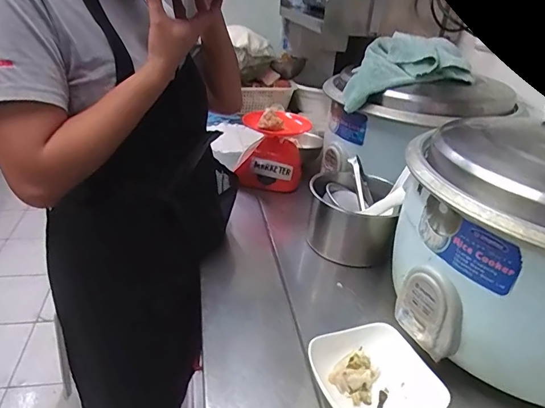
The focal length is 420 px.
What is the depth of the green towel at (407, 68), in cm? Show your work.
Endpoints: (341, 100), (471, 68)
True size ≈ 28.6 cm
Size in pixels = √((471 - 341)² + (100 - 68)²) = 134 px
Distance from the camera = focal length · true size / size in pixels = 420 · 28.6 / 134 = 89.6 cm
